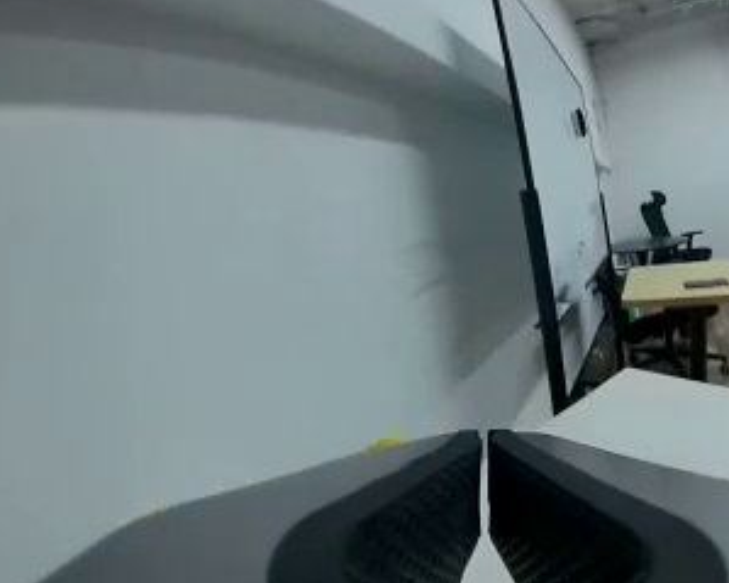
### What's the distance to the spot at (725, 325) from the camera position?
2.00 m

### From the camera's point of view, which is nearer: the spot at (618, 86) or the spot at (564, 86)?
the spot at (564, 86)

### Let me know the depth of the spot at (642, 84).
3.18 m

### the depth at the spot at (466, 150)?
1.15 m

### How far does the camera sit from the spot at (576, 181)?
1.10 m

